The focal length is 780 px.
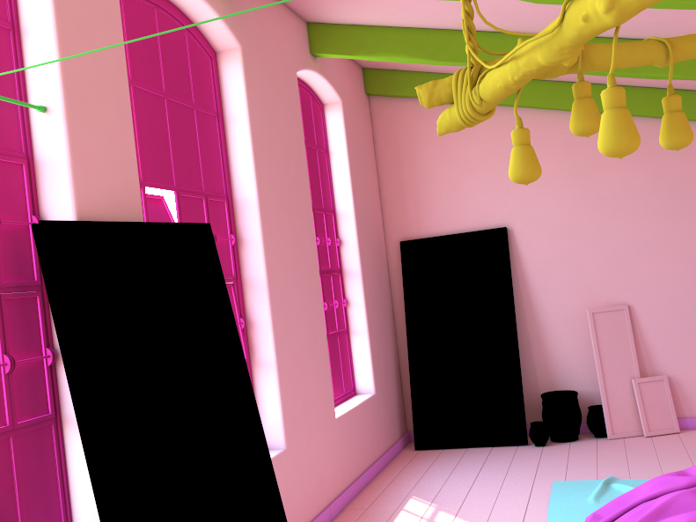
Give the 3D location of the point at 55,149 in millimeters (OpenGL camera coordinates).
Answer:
(-1315, 503, -3495)

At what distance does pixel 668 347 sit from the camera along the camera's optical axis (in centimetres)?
777

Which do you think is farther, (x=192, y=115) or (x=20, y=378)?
(x=192, y=115)

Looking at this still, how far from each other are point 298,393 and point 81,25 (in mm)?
3038

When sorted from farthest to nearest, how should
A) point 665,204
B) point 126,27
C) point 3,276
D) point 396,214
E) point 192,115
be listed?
1. point 396,214
2. point 665,204
3. point 192,115
4. point 126,27
5. point 3,276

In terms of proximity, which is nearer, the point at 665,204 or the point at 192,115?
the point at 192,115

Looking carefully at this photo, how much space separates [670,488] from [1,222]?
12.9 feet

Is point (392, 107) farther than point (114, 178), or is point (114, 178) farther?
point (392, 107)

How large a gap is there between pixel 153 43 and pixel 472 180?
441 cm

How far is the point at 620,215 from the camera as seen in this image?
790 centimetres

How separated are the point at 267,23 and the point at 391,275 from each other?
3.47m

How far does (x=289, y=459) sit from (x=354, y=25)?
3708 mm

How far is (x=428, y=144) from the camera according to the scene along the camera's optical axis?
27.8 feet

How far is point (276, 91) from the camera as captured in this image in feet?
19.7

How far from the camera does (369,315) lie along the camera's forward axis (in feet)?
25.2

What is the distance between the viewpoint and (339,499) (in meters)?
6.17

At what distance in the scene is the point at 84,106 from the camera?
3.61 metres

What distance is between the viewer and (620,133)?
6.33ft

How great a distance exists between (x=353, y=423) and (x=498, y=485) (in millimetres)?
1324

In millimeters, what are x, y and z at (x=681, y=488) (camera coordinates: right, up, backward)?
(1958, -1334, -4602)

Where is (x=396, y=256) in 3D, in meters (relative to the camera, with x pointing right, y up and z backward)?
(0.53, 0.05, -8.59)

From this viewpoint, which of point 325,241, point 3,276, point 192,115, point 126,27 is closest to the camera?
point 3,276

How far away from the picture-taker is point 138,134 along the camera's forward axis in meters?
4.43
